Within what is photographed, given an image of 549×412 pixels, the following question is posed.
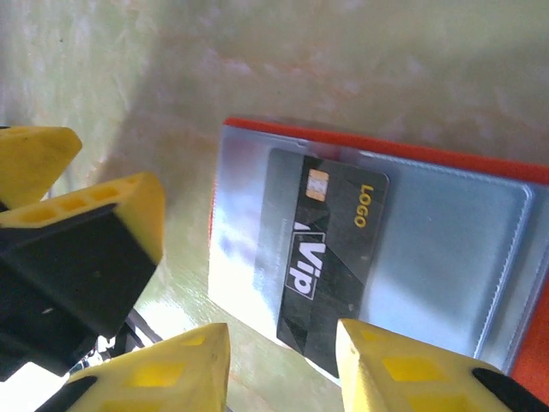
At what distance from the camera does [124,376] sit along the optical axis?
65mm

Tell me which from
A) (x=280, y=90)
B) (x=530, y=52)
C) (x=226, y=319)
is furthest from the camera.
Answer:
(x=226, y=319)

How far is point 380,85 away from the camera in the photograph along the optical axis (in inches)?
4.82

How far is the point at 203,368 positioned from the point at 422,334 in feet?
0.263

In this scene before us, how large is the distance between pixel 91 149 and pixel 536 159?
0.946 ft

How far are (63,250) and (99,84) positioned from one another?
183 millimetres

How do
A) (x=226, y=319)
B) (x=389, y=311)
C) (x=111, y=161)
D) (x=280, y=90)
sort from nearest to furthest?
(x=389, y=311), (x=280, y=90), (x=226, y=319), (x=111, y=161)

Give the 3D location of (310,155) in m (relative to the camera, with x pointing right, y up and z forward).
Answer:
(0.014, 0.020, 0.133)

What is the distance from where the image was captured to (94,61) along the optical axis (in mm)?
248

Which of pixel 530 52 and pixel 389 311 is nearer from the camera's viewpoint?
pixel 530 52

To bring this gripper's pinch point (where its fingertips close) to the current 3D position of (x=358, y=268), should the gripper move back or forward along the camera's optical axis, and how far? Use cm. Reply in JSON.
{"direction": "forward", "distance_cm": 3.2}

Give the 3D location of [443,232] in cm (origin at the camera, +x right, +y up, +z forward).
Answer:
(5.2, -0.8, 10.5)

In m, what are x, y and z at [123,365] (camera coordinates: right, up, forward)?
(-0.032, -0.033, 0.068)

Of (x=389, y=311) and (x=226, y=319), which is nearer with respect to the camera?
(x=389, y=311)

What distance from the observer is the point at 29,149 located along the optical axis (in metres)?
0.196

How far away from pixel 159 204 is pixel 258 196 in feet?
0.147

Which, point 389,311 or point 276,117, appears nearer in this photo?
point 389,311

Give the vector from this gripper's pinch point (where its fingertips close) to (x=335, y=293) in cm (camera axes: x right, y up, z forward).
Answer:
(2.2, 0.2, 4.1)

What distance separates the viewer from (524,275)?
0.307ft

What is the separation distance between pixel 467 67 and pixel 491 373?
8.9 centimetres

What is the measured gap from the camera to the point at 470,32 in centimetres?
10.3

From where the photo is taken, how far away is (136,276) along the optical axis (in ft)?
0.449

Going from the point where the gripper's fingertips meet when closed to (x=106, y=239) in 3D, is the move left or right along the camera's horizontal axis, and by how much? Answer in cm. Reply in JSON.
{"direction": "left", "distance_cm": 6.4}

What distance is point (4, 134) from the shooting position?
0.190 meters

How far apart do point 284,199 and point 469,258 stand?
0.239 ft

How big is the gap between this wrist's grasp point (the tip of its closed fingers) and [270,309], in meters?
0.068

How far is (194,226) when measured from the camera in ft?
0.660
